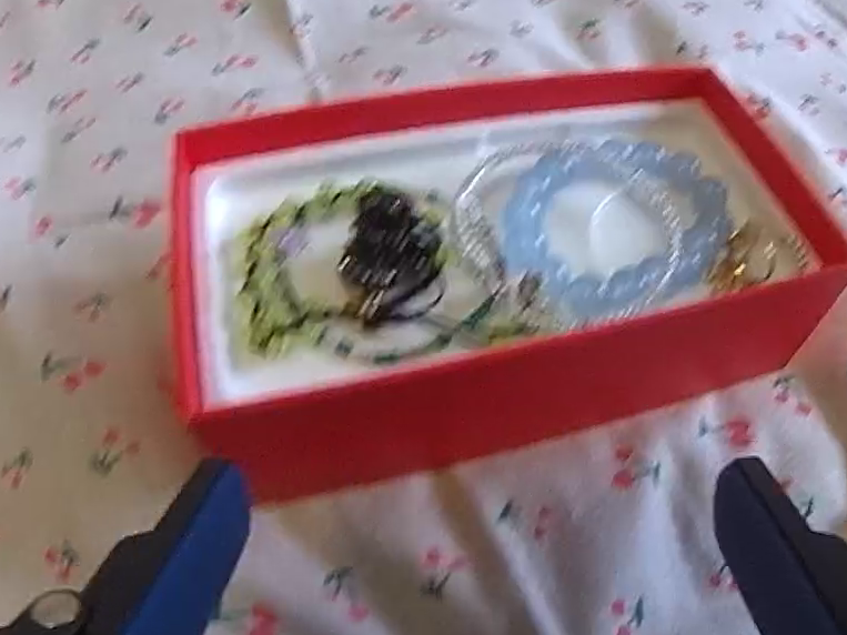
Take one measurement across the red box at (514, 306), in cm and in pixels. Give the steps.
True size ≈ 10.6 cm
Opposite edges: (473, 83), (539, 440)
Size in the image = √((539 − 473)² + (440 − 83)²) = 363 px
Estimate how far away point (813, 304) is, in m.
0.179
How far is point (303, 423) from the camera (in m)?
0.141
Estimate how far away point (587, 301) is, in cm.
17.3
